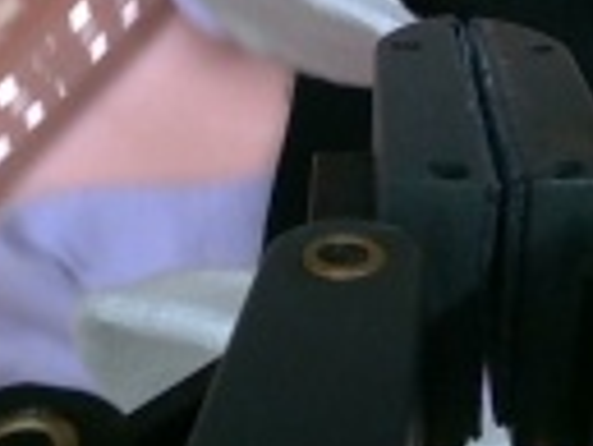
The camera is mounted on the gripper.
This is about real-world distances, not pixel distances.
Point (20, 126) lies at a distance from point (337, 370) of about 8.6 inches.
By my estimate, point (379, 264) is 3.0 inches from the camera.
The range from the camera to point (324, 383) is 2.5 inches.
From where the picture was taken, point (222, 245) is about 10.4 inches away.
Relative to the camera, point (20, 126) sits at a depth of 10.5 inches.
Point (131, 177) is at a depth of 10.5 inches.
